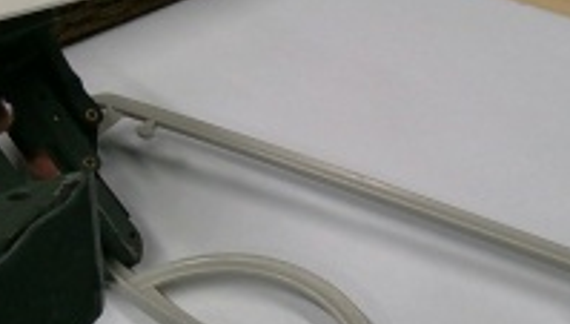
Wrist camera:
Measured from the camera, the surface at x=158, y=127 is 0.37 m away.
The distance from the camera to the surface at x=93, y=110 is 0.30 m.
The surface at x=307, y=184 has a depth from the camera of 0.32 m.
Along the camera's viewing axis, the surface at x=327, y=179 is 0.31 m out.
Of the surface at x=219, y=53 and the surface at x=388, y=268, the one with the larger depth is the surface at x=219, y=53.
Relative to the camera, the surface at x=116, y=110 sits at a depth of 0.38 m.
The segment joining the surface at x=93, y=110 and the surface at x=388, y=268 has a length of 0.15 m.
